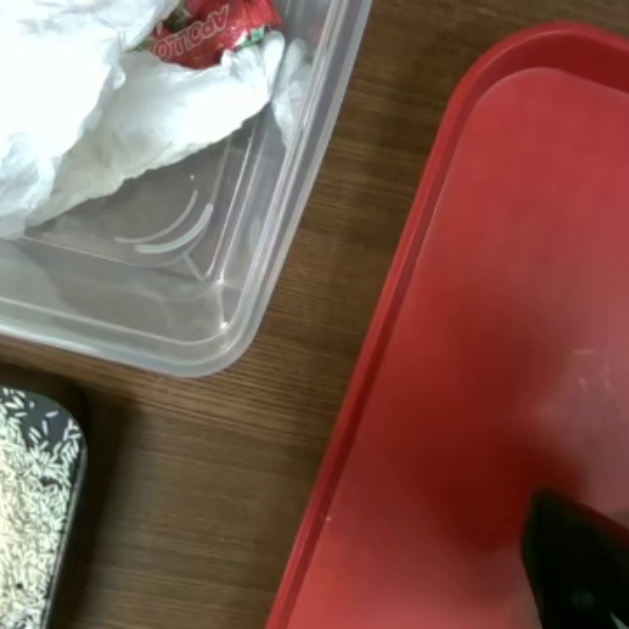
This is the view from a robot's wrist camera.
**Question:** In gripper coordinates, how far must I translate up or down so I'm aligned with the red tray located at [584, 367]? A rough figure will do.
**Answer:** Down 7 centimeters

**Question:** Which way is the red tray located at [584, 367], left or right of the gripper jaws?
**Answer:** Right

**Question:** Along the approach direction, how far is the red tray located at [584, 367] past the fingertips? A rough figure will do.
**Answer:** 16 centimeters

